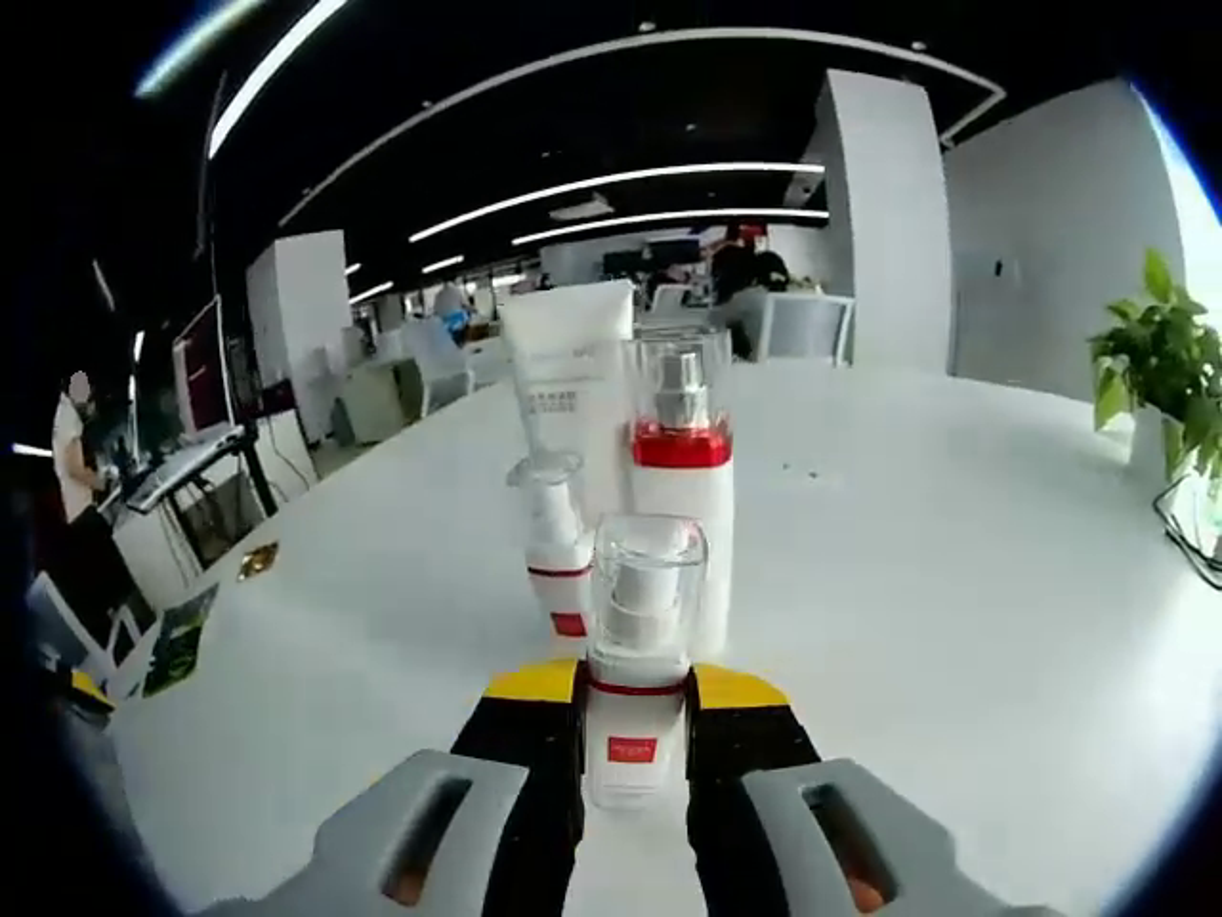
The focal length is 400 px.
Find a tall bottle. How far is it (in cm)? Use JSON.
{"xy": [680, 476], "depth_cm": 14.3}
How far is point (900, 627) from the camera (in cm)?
19.4
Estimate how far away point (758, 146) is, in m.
3.148
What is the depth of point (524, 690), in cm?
8.3
